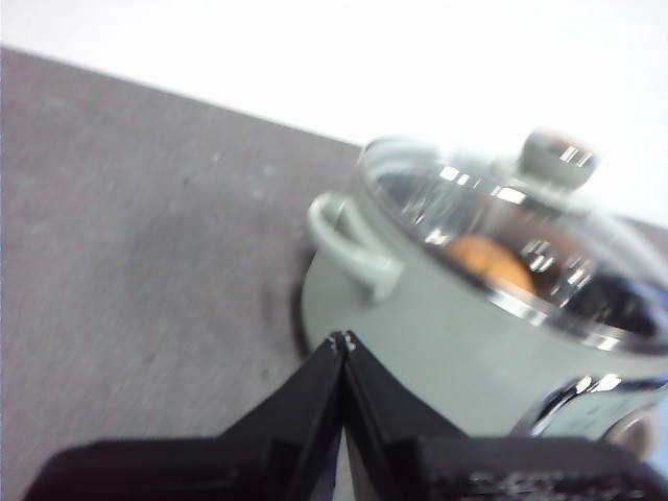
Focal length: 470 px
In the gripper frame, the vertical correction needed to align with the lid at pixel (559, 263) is 8 centimeters down.
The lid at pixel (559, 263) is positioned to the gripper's right.
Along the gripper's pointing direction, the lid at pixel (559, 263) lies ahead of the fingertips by 26 centimeters.
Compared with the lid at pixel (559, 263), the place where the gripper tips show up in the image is lower.
